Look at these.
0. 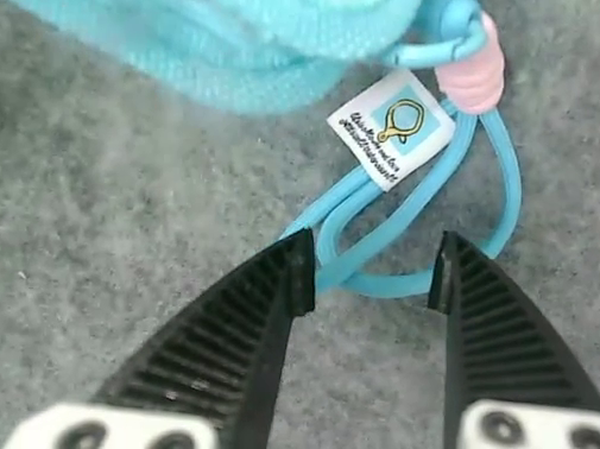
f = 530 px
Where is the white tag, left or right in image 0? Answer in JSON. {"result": "right"}
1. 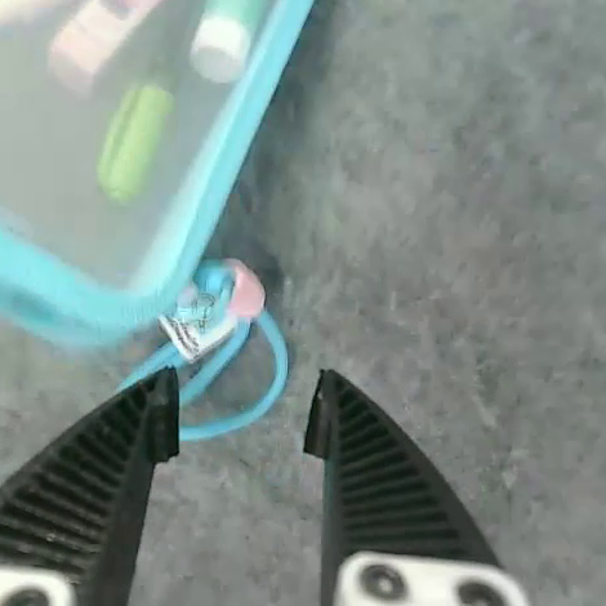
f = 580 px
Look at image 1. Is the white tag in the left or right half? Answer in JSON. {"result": "left"}
